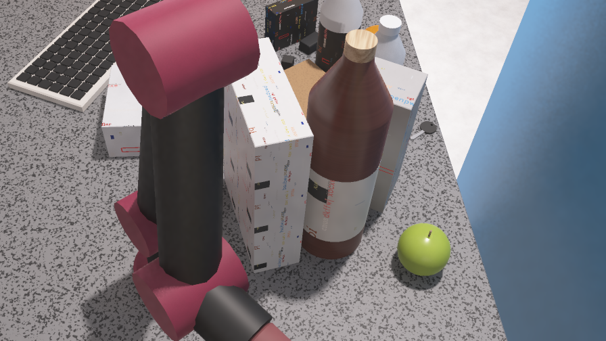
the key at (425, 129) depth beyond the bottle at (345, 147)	31.7 centimeters
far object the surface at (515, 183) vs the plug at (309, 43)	The surface at (515, 183)
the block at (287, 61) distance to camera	98.6 centimeters
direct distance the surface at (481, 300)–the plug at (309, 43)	50.7 centimeters
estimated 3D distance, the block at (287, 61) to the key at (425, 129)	24.8 centimeters
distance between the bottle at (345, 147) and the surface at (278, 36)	45.3 centimeters
